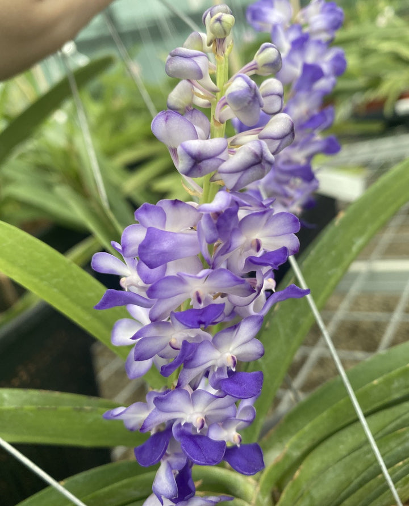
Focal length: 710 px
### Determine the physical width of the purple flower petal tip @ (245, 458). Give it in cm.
Approx. 1.2 centimeters.

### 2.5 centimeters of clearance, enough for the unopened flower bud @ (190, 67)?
Yes.

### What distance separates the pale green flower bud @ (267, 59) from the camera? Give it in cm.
Approx. 26.6 centimeters.

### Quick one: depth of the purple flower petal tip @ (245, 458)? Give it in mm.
Approx. 285 millimeters.

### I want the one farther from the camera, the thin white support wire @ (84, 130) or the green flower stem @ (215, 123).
The thin white support wire.

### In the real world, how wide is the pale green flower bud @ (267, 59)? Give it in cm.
Approx. 1.0 centimeters.

